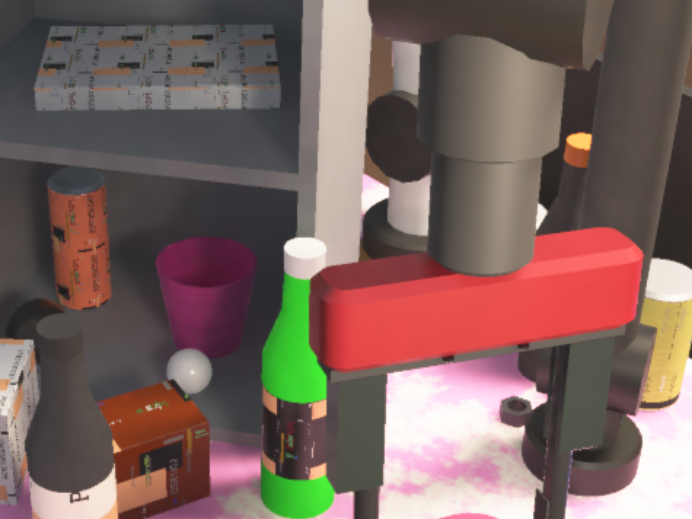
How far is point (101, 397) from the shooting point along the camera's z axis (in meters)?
1.125

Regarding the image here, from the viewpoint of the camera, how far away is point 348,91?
1.073 m

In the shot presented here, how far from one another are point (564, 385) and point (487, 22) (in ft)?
0.599

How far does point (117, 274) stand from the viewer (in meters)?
1.299

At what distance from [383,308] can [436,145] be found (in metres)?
0.067

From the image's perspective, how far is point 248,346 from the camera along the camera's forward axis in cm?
120.3

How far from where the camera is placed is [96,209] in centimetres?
118.8

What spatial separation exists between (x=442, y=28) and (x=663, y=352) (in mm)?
717

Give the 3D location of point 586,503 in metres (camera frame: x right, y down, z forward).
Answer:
(0.192, 0.195, 1.062)

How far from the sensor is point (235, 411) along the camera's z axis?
1.117m

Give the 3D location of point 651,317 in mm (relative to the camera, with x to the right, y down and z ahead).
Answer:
(255, 48, 1117)

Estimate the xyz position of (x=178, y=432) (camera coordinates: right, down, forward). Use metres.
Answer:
(-0.128, 0.133, 0.992)

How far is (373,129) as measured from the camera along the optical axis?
130.7cm

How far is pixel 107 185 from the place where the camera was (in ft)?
4.265

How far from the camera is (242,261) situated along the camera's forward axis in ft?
3.925
